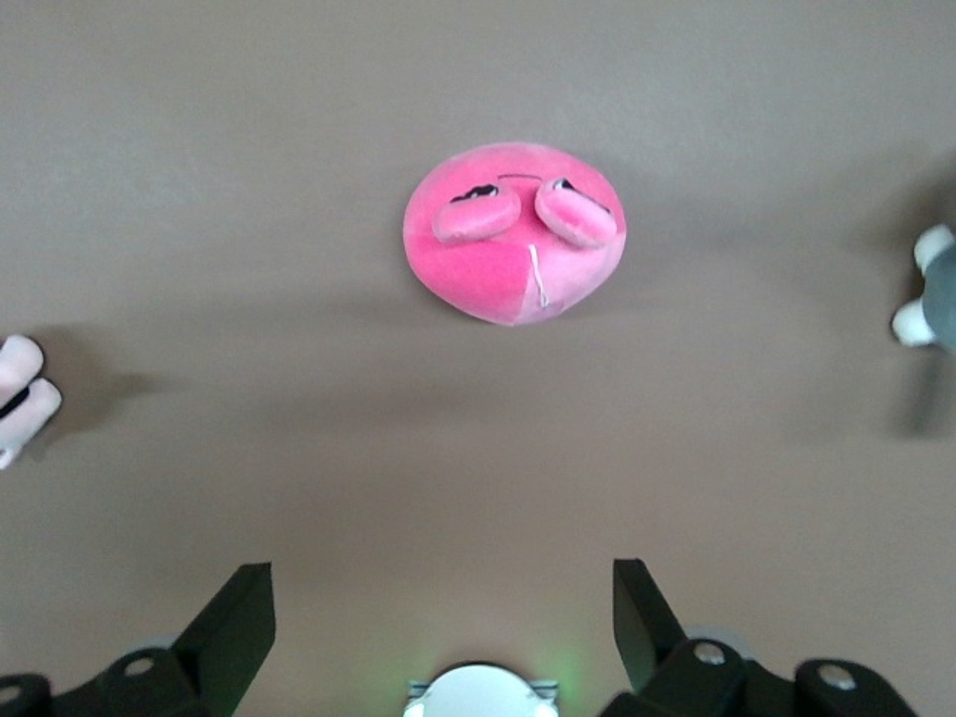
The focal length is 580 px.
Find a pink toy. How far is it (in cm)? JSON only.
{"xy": [516, 230], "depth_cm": 42.0}
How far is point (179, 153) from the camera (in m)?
0.563
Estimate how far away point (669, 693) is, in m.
0.093
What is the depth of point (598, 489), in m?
0.634
